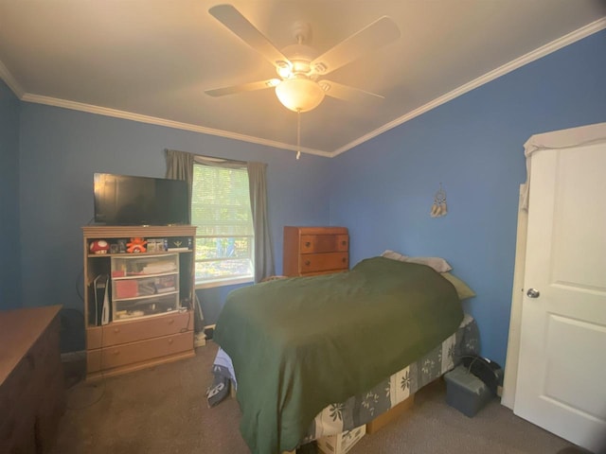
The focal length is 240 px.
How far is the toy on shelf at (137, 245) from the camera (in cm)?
234.2
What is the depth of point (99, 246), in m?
2.20
